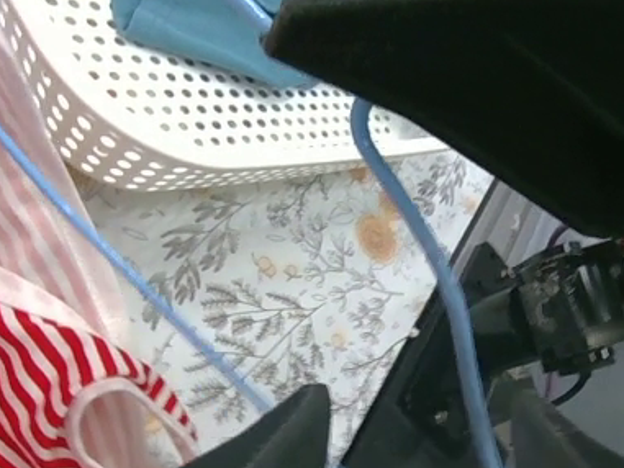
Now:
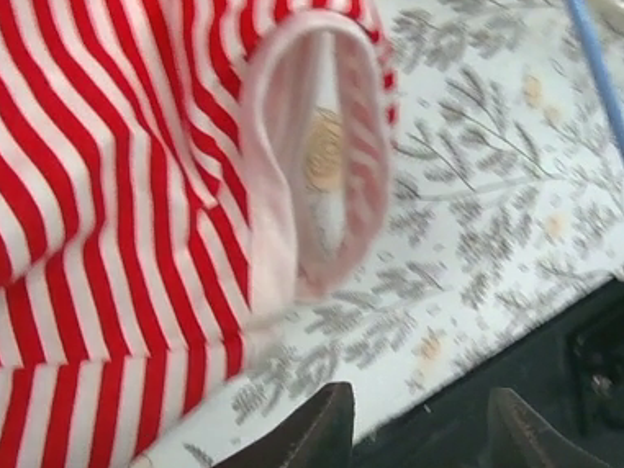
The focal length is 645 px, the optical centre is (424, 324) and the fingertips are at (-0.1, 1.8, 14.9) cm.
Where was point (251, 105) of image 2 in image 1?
[78, 454]
